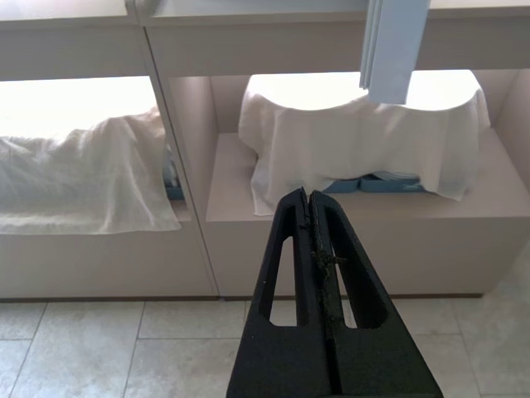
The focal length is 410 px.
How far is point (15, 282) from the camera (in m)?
1.235
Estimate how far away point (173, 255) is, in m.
1.117
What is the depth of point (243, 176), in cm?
108.7
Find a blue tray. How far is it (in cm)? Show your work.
Position in the image: (346, 186)
Endpoints: (326, 188), (358, 184)
Apparent span = √((358 − 326)² + (188 − 184)²) = 32 px
True span ≈ 8.4 cm
Depth = focal length × true span / apparent span = 410 × 8.4 / 32 = 107.6 cm
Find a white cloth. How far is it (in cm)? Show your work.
Position in the image: (324, 136)
Endpoints: (248, 145), (478, 139)
Apparent span = √((478 − 248)² + (145 − 139)²) = 230 px
True span ≈ 54.1 cm
Depth = focal length × true span / apparent span = 410 × 54.1 / 230 = 96.4 cm
